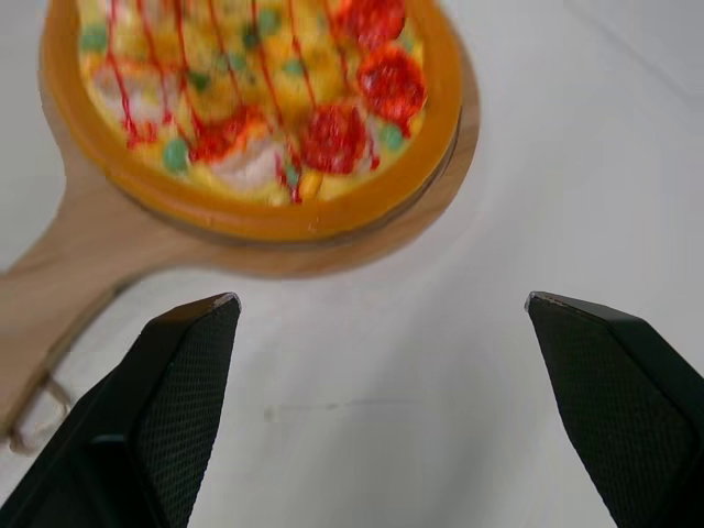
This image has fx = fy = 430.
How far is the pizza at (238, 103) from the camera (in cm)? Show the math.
Actual span ≈ 12.8 cm
Edge pixels: (92, 103), (426, 103)
Apparent span = 426 - 92 = 334 px
Depth = focal length * actual span / apparent span = 430 * 12.8 / 334 = 16.5 cm
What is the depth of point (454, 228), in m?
0.199
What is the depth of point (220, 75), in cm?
16.8
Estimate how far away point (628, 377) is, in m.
0.069
